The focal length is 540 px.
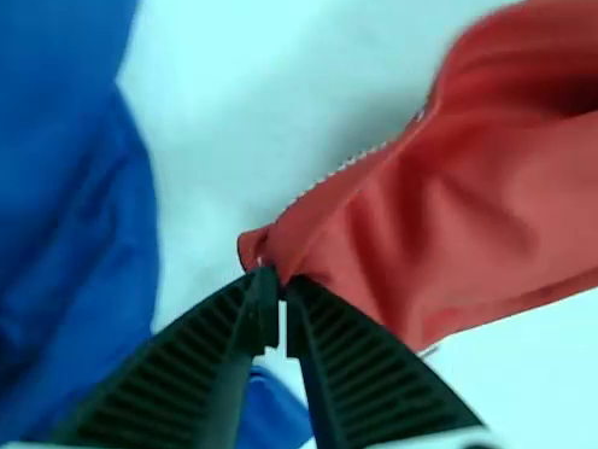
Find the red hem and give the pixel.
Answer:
(294, 248)

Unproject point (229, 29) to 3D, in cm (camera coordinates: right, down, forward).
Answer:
(-1.9, -5.4, 15.1)

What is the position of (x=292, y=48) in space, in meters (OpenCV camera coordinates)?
(-0.002, -0.049, 0.151)

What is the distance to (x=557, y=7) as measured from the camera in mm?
129

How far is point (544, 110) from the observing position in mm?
144

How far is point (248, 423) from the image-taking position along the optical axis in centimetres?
17.2

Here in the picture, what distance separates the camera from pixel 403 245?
5.87 inches

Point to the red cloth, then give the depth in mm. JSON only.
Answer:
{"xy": [526, 161], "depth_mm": 137}

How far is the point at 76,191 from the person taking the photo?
15.6 cm

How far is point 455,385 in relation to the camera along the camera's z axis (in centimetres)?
16.9

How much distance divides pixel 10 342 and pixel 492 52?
0.157m

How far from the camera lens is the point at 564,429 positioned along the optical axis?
169 mm

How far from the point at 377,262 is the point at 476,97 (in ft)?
0.169

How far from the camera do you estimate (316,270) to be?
0.491ft

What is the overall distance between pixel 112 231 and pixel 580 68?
0.437 ft

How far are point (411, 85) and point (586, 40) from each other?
0.044 meters
